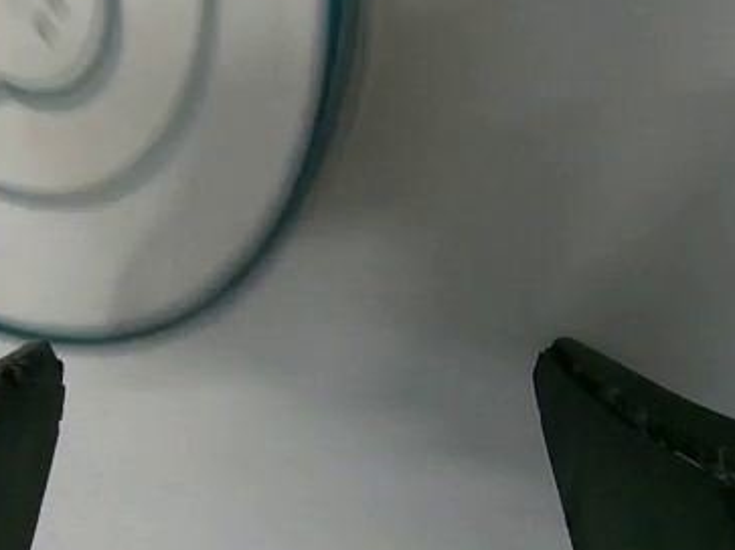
Input: how far r the fingers from the white plate at x=21, y=9
1) 0.05 m
2) 0.09 m
3) 0.01 m
4) 0.02 m
Output: 2)
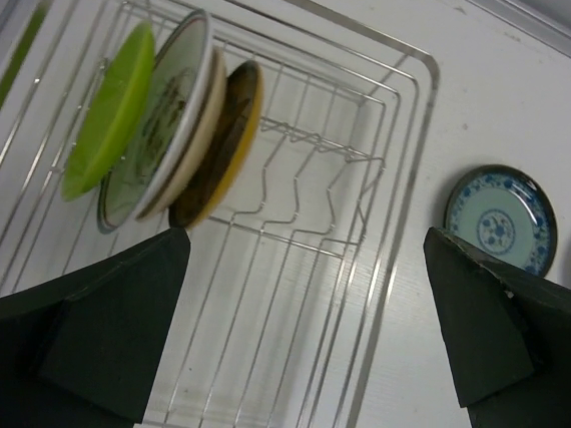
Input: how far r the fingers from the green plate at x=119, y=102
1) 0.07 m
2) 0.11 m
3) 0.17 m
4) 0.27 m
Output: 3)
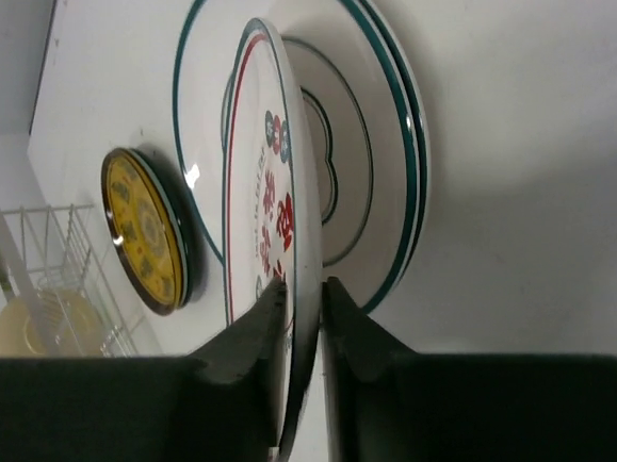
Input: how far r the fingers from the yellow-brown patterned plate at x=151, y=248
1) 0.27 m
2) 0.18 m
Output: 1)
